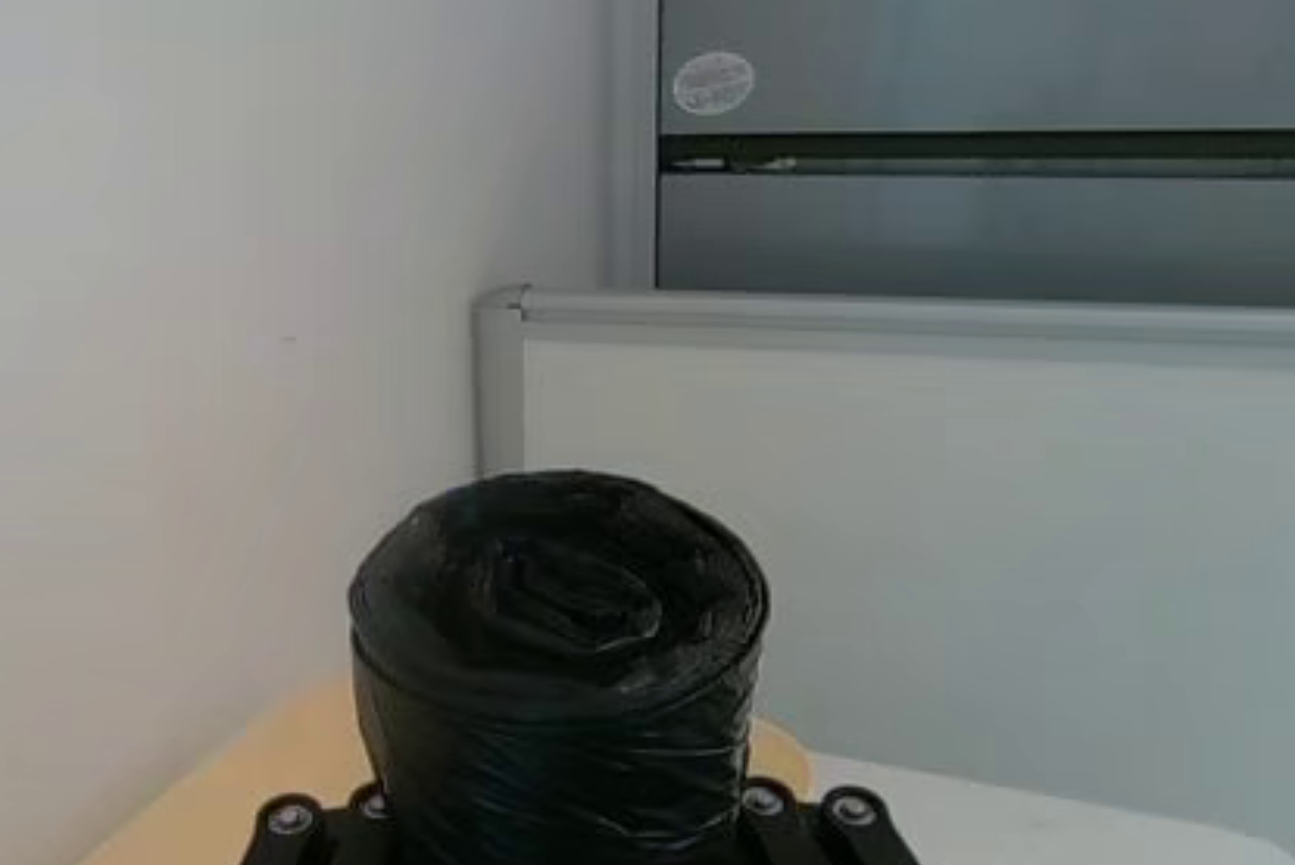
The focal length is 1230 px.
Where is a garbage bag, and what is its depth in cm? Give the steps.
Pixel: (557, 682)
Edge pixels: (360, 713), (750, 713)
Apparent size = 750 - 360 = 390 px
Real size ~ 4.6 cm
Distance = focal length * real size / apparent size = 1230 * 4.6 / 390 = 14.5 cm
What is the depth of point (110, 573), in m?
0.549
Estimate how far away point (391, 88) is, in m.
0.680
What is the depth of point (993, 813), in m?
0.679
